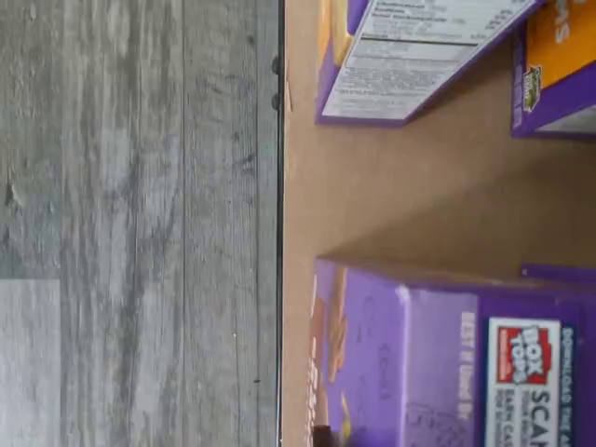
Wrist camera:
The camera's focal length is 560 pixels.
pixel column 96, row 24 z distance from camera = 35.8 cm.
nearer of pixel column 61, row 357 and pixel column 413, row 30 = Pixel column 413, row 30.
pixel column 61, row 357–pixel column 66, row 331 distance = 1.7 cm.
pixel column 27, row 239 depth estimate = 35.4 cm.
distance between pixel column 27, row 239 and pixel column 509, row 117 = 29.6 cm.
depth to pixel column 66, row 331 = 35.5 cm.
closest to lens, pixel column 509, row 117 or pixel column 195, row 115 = Pixel column 509, row 117.
